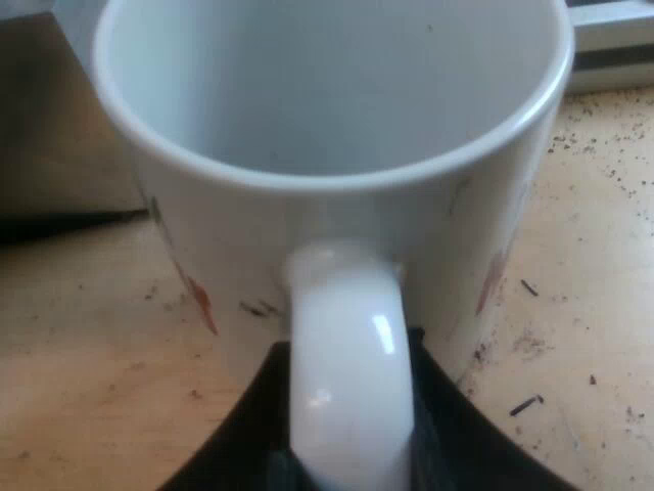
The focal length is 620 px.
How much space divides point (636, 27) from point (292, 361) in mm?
186

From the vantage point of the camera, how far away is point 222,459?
0.244 ft

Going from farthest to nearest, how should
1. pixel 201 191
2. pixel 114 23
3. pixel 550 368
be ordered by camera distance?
pixel 550 368
pixel 114 23
pixel 201 191

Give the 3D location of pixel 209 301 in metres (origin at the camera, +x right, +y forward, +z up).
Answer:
(-0.027, 0.132, -0.009)

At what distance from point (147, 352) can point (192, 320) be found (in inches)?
0.65

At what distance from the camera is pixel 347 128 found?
17.7 cm

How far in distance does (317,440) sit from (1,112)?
0.527 feet

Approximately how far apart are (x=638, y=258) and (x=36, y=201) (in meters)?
0.20

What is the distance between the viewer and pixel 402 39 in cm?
15.4

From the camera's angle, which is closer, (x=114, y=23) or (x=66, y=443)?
(x=114, y=23)

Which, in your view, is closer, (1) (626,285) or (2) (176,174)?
(2) (176,174)

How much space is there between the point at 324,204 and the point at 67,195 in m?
0.16

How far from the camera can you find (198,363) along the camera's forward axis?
0.19 metres

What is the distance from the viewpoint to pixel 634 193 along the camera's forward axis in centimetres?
20.2

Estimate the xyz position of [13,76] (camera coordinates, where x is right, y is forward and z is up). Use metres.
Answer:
(-0.091, 0.178, 0.051)

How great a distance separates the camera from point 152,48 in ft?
0.43

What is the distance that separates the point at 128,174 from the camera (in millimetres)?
213

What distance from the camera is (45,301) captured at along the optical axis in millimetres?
214

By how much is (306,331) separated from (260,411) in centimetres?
1.4

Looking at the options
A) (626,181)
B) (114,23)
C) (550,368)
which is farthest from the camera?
(626,181)

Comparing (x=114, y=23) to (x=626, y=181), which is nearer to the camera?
(x=114, y=23)

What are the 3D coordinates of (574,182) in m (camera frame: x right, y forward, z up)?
(0.079, 0.208, 0.025)

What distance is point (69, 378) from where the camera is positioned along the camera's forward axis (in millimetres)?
193
